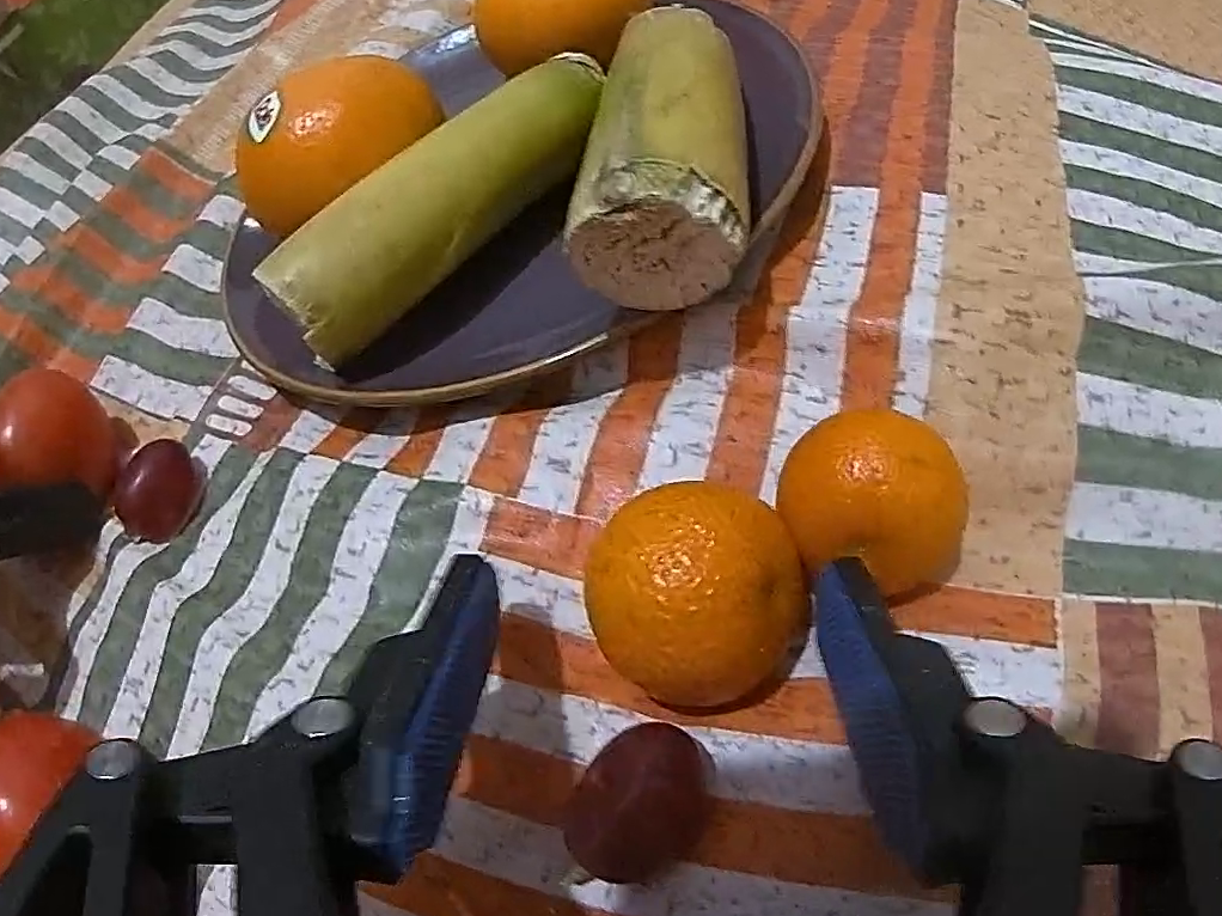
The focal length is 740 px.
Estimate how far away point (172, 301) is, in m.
0.218
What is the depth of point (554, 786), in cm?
11.3
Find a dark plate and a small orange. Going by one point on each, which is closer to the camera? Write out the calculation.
Dark plate: pixel (506, 310), depth ≈ 17.7 cm
Small orange: pixel (695, 592), depth ≈ 10.8 cm
Depths: 10.8 < 17.7
Closer: small orange
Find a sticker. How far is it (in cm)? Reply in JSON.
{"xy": [263, 117], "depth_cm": 17.8}
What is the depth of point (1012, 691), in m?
0.111
